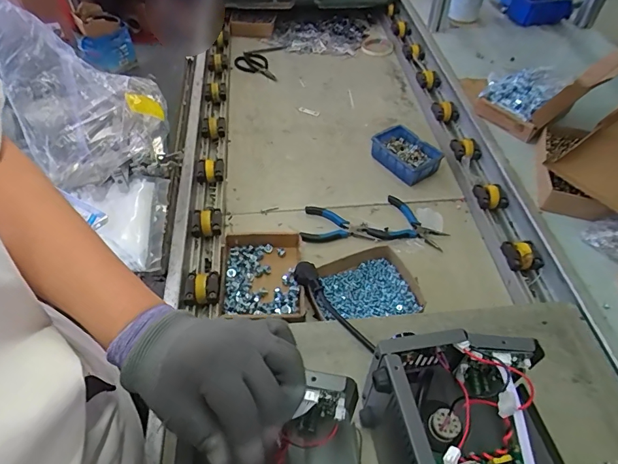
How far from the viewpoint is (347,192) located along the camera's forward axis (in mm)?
889

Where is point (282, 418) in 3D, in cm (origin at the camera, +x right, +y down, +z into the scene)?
(-1.7, 12.3, 27.7)

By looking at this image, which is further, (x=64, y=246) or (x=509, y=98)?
(x=509, y=98)

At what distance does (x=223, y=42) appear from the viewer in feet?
3.945

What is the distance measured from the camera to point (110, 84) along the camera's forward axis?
821 mm

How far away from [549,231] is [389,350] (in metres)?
0.514

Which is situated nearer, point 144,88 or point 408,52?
point 144,88

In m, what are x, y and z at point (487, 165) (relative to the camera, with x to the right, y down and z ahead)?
(0.387, -0.145, 0.908)

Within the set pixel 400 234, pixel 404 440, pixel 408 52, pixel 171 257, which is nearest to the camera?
pixel 404 440

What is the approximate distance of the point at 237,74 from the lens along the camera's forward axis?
1.166 metres

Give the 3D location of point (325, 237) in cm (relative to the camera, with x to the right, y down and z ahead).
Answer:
(3.1, 1.1, 81.4)

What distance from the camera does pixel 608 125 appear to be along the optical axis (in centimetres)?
81.8

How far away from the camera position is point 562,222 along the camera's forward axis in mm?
761

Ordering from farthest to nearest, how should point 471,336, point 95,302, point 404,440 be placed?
point 404,440 > point 471,336 > point 95,302

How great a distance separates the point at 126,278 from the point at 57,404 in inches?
4.39

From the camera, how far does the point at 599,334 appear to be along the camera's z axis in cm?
62.0

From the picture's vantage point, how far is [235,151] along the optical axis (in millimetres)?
998

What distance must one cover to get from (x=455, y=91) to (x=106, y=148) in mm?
814

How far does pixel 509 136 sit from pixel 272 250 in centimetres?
59.7

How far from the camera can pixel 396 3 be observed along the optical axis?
1360 mm

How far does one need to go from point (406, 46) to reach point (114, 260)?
1.136 m

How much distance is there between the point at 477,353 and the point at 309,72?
0.981 m
